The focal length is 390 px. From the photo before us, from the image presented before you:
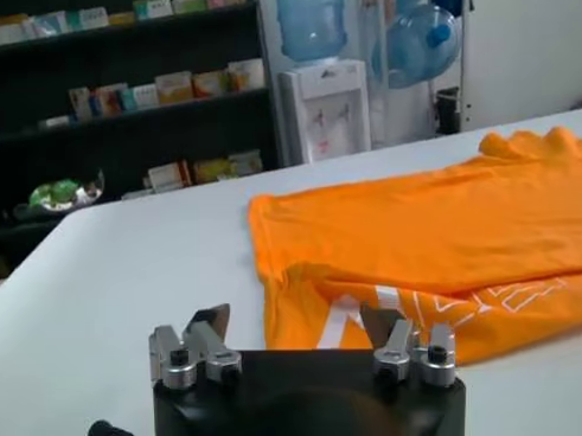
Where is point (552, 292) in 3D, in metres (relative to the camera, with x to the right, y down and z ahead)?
(0.186, 0.053, 0.280)

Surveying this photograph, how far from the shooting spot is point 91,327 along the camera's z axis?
328 mm

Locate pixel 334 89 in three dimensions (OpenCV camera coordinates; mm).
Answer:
(168, -496, 1517)

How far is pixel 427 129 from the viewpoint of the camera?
2085mm

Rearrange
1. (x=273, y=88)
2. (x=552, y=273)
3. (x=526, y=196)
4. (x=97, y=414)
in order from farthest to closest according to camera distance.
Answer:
1. (x=273, y=88)
2. (x=526, y=196)
3. (x=552, y=273)
4. (x=97, y=414)

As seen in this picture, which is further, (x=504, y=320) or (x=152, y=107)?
(x=152, y=107)

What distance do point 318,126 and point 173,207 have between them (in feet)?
3.634

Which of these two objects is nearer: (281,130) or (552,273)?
(552,273)

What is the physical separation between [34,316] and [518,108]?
2.399m

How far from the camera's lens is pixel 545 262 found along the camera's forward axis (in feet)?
1.028

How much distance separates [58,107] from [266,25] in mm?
997

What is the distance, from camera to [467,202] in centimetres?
43.9

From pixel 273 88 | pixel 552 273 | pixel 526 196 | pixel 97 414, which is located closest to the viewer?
pixel 97 414

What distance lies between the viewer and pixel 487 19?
1912mm

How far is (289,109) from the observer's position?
1.602 m

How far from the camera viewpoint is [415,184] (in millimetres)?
494

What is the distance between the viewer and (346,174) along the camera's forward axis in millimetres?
584

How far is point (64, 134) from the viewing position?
1.742 metres

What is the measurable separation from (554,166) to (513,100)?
1915 mm

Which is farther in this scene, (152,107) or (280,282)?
(152,107)

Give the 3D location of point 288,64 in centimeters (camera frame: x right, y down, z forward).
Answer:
(-1.2, -64.6, 164.7)

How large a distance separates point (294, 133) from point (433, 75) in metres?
0.601

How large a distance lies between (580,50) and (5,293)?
8.595ft
